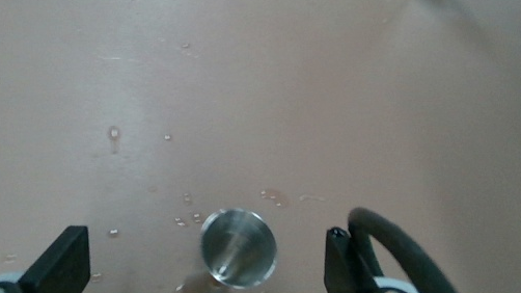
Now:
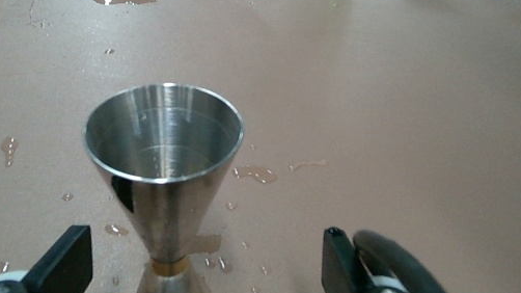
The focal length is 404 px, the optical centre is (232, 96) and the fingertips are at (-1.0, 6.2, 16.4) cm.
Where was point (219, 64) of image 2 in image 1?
[270, 78]
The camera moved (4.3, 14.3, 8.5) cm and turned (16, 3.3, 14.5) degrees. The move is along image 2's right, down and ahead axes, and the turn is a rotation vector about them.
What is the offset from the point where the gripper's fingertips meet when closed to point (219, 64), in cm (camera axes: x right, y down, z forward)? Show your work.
Same point in image 1: (270, 78)
Lens distortion: small
Corrected for the turn = (270, 78) rotated by (-16, -3.3, -14.5) degrees = (256, 185)
Disparity in y = 185 - 64 = 121 px
Pixels from centre = 185 - 96 = 89 px
Depth = (focal length * move down - pixels from centre * move ahead) / disparity = (404 * 14.3 - 89 * 8.5) / 121 = (5777.2 - 756.5) / 121 = 5020.7 / 121 = 41.5 cm
Right of the camera = (x - centre x) * depth / focal length = (219 - 232) * 41.5 / 404 = -1.3 cm
Down from the camera = (y - centre y) * depth / focal length = (64 - 96) * 41.5 / 404 = -3.3 cm
Offset = (right, down, depth) - fingertips = (-1.3, -3.3, 41.5) - (-1.0, 6.2, 16.4) = (-0.3, -9.5, 25.1) cm
Between the fingers? no
